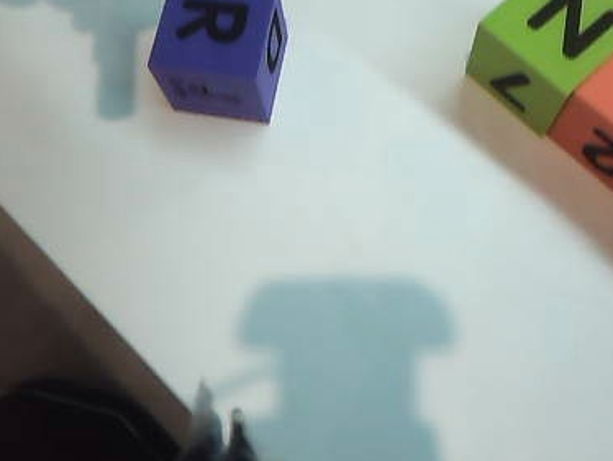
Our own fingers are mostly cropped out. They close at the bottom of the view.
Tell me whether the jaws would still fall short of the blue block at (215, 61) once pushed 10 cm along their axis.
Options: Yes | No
Yes
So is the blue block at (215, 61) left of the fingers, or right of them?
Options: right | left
left
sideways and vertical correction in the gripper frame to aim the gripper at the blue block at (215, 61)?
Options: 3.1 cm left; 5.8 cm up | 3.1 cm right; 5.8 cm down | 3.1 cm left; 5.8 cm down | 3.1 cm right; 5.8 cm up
3.1 cm left; 5.8 cm down
